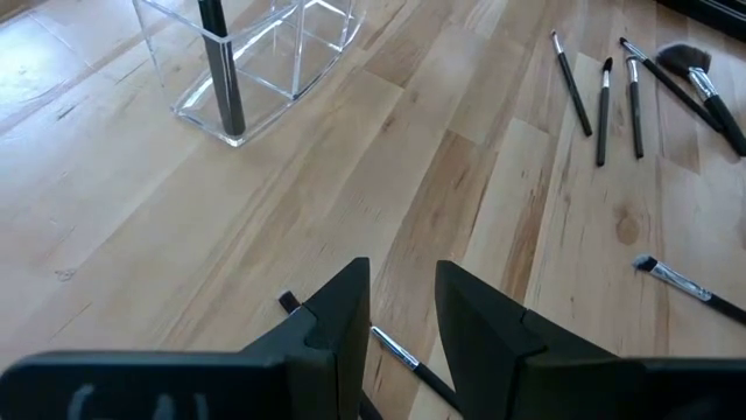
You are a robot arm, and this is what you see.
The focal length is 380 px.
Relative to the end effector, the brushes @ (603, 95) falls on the right.
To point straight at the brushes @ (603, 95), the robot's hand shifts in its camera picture up.
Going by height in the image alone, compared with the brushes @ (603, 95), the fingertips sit lower.
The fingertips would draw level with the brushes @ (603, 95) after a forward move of 278 mm.
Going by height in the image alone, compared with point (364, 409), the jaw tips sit higher.
